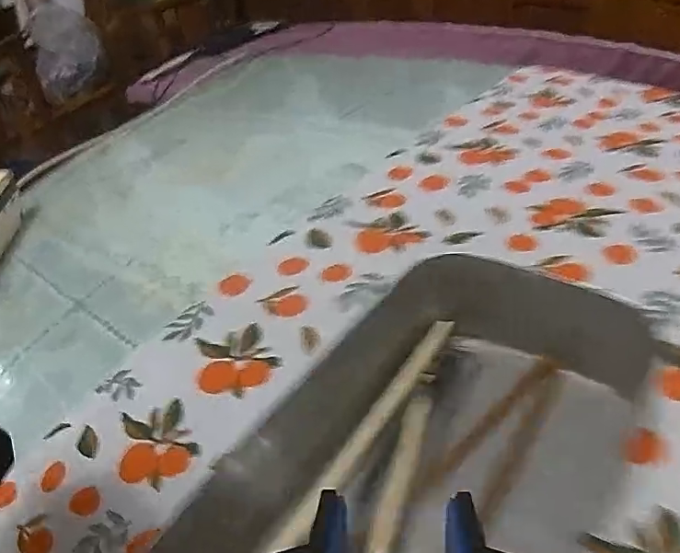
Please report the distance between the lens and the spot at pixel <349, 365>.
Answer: Approx. 10 in
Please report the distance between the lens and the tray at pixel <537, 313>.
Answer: Approx. 10 in
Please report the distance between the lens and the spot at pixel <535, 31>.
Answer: Approx. 46 in
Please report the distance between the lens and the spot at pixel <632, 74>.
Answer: Approx. 35 in
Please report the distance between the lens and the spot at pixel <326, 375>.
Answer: Approx. 9 in
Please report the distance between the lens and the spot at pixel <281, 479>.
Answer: Approx. 9 in
